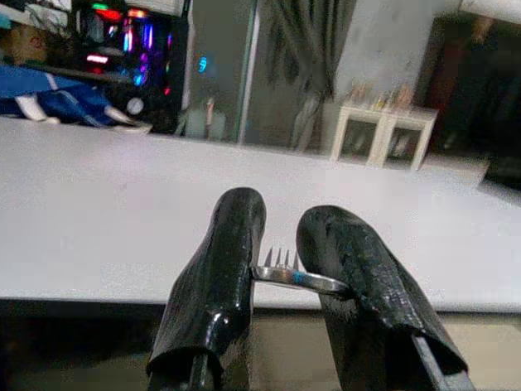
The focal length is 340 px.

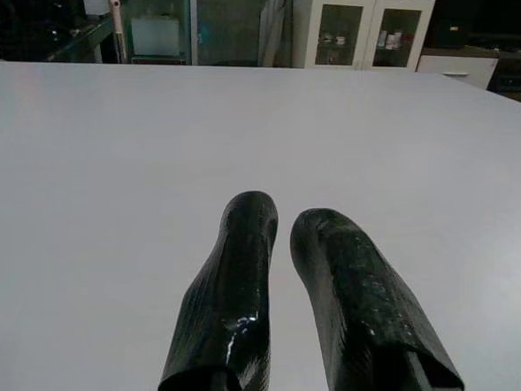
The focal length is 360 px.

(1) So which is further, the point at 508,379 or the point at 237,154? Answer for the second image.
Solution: point at 237,154
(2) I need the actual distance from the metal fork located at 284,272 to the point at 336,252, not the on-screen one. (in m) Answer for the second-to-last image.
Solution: 0.015
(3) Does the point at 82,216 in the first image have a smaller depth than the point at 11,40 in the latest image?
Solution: Yes
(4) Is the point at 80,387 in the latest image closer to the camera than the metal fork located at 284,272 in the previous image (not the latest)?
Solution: No
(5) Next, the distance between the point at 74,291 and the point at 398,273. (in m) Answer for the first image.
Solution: 0.255
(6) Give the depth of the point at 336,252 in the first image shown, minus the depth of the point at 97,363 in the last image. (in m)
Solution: -0.071
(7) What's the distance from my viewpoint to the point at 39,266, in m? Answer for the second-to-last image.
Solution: 0.276
